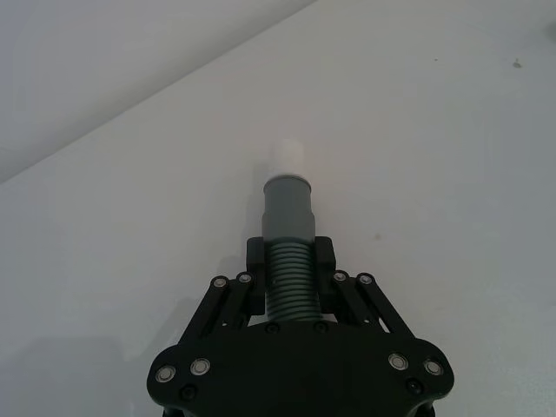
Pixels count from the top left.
<question>the depth at pixel <335, 188>? Answer in centimetres.</question>
<answer>20.1cm</answer>
<question>How far back from the lens is pixel <215, 62>? Answer in centimetres.</question>
<answer>27.5cm</answer>
<question>How much greater is the camera distance to pixel <489, 24> than to pixel <95, 23>? Answer in centimetres.</question>
<answer>5.0cm</answer>
<question>How far is pixel <95, 23> to pixel <312, 344>? Answer in centimetres.</question>
<answer>25.5cm</answer>
<question>How far off is pixel <94, 109> from whoever took this picture? Answer in centimetres.</question>
<answer>27.4cm</answer>
<question>Give the depth of pixel <57, 321> relative to the camera. Answer in centimetres.</question>
<answer>17.2cm</answer>
<question>depth from camera for pixel <312, 344>
Answer in centimetres.</question>
<answer>10.4cm</answer>
<question>Pixel <215, 62> from pixel <94, 109>, distance? Answer in centimetres.</question>
<answer>10.5cm</answer>
